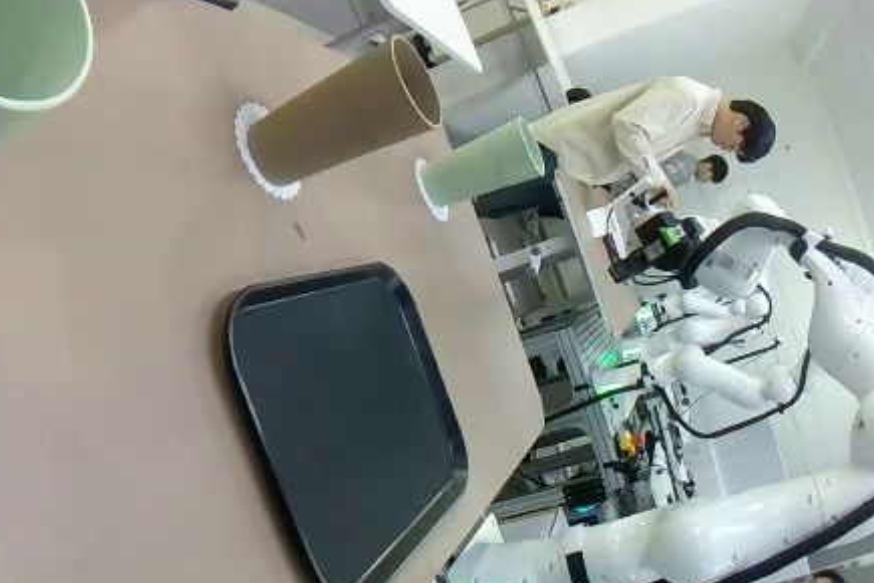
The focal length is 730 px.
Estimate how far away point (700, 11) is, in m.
3.75
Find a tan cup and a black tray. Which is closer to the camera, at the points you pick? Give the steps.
Tan cup: pixel (380, 103), depth: about 56.2 cm
Black tray: pixel (348, 411), depth: about 63.8 cm
Depths: 56.2 < 63.8
Closer: tan cup
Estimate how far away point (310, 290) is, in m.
0.63
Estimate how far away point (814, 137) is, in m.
4.28
